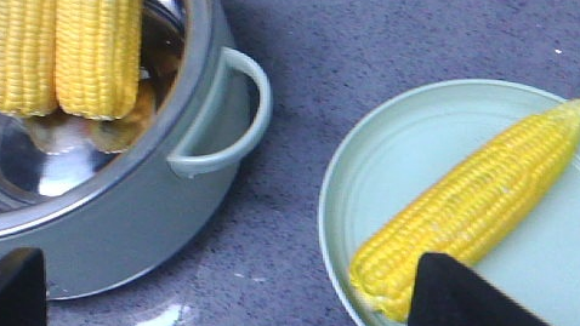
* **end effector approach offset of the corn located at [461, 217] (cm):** 19.6
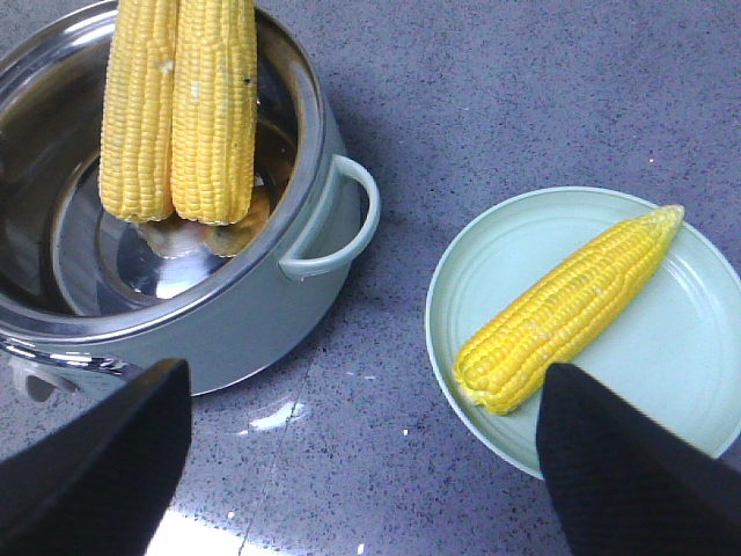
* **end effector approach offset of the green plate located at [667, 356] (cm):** 21.4
